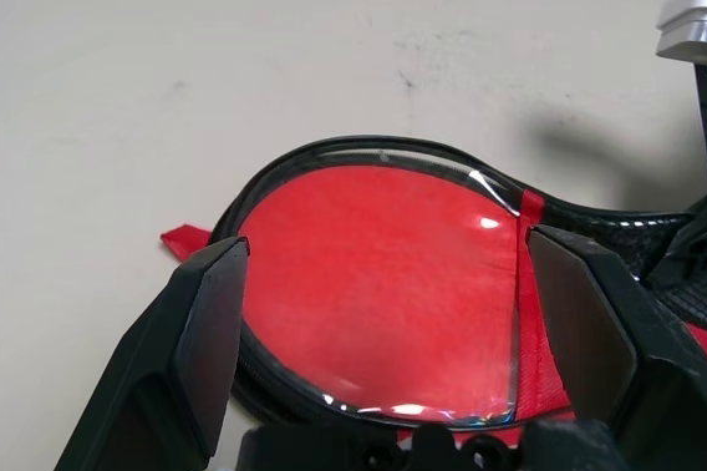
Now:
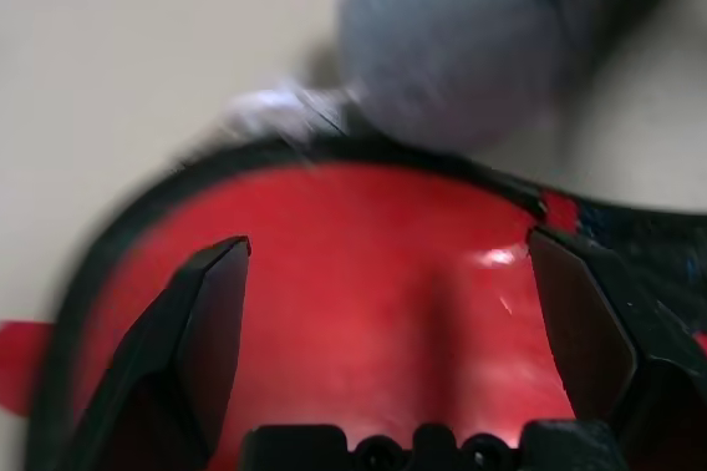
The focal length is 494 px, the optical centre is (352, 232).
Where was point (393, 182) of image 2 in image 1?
[414, 184]
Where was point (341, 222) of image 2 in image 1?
[381, 203]
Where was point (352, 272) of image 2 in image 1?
[386, 229]
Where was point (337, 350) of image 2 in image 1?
[374, 266]
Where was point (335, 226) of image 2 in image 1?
[377, 205]
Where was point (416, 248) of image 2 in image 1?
[425, 221]
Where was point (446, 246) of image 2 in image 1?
[443, 221]
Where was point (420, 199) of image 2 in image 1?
[429, 195]
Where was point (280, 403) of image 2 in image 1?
[341, 287]
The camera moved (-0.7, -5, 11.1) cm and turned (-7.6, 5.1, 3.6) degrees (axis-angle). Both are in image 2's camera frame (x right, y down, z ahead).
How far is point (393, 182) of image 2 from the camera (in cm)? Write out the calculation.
Same point in image 1: (414, 184)
Lens distortion: small
Without the rotation = (414, 184) rotated by (7.6, -5.1, -3.6) degrees = (365, 115)
Shift in y = 115 − 182 = -67 px
Pixels from centre = 115 − 232 = -117 px
Depth = (focal length × move down − pixels from centre × move ahead) ÷ shift = (494 × (-5) − (-117) × 11.1) ÷ (-67) = (-2470 − (-1298.7)) ÷ (-67) = -1171.3 ÷ (-67) = 17.5 cm
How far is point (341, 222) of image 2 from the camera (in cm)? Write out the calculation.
Same point in image 1: (381, 203)
Lens distortion: small
Without the rotation = (381, 203) rotated by (7.6, -5.1, -3.6) degrees = (333, 136)
Shift in y = 136 − 222 = -86 px
Pixels from centre = 136 − 232 = -96 px
Depth = (focal length × move down − pixels from centre × move ahead) ÷ shift = (494 × (-5) − (-96) × 11.1) ÷ (-86) = (-2470 − (-1065.6)) ÷ (-86) = -1404.4 ÷ (-86) = 16.3 cm
